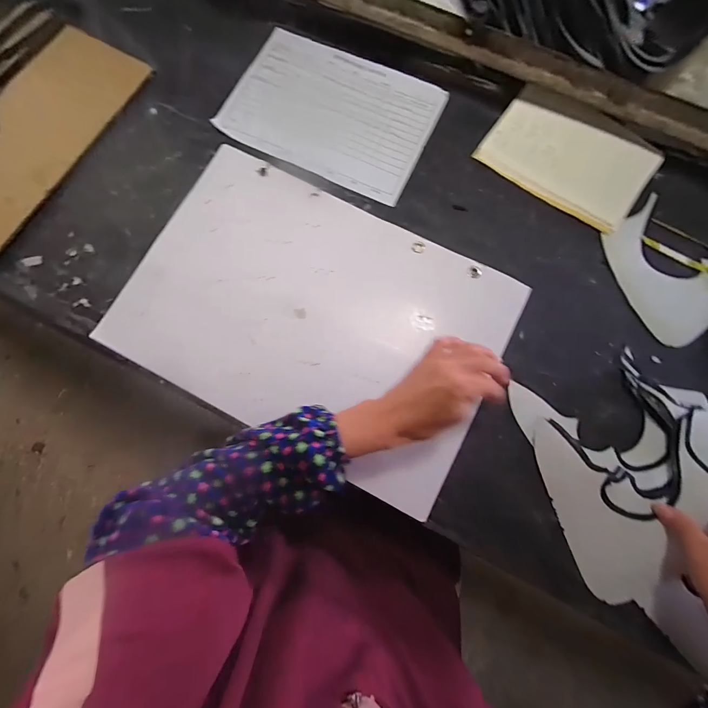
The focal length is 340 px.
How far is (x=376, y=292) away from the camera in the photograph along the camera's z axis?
0.444m

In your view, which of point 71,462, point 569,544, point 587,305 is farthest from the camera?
point 71,462

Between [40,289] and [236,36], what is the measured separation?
47.6 centimetres

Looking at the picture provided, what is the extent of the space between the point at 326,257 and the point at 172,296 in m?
0.208

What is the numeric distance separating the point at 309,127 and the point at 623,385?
54.1cm

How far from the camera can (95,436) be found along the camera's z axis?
1224 millimetres

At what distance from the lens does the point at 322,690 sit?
0.204 meters

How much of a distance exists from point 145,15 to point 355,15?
34.0cm

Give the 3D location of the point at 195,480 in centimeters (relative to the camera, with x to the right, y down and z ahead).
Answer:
(-13.3, 10.7, 28.8)

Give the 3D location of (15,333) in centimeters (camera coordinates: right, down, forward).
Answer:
(-131.4, -7.9, 132.8)

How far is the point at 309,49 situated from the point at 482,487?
0.676 m

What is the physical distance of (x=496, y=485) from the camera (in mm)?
395

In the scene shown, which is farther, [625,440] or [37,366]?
[37,366]

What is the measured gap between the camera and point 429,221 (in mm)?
476

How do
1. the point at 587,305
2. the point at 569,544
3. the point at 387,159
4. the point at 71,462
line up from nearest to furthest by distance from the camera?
the point at 569,544
the point at 587,305
the point at 387,159
the point at 71,462

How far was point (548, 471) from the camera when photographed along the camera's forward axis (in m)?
0.387

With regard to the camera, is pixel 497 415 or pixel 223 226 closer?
pixel 497 415

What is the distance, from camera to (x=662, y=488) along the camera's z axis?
37.5cm

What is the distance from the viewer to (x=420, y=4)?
0.475 m

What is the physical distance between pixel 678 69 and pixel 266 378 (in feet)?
2.279

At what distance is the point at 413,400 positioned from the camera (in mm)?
300

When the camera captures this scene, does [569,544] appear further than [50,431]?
No

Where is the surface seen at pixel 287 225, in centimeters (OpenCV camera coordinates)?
(-9.1, -17.6, 46.8)
